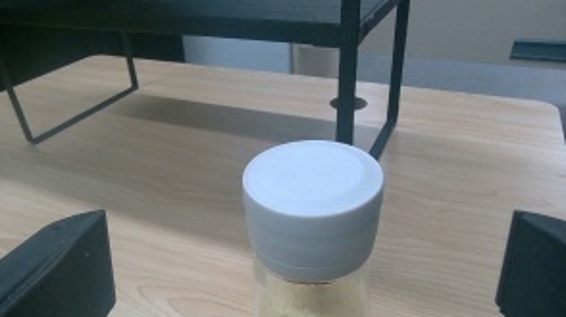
- What's the actual width across the white cap? Report lengths in m. Digits only.
= 0.070
- What's the camera's distance to the white cap? Report lengths in m. Digits only.
= 0.232
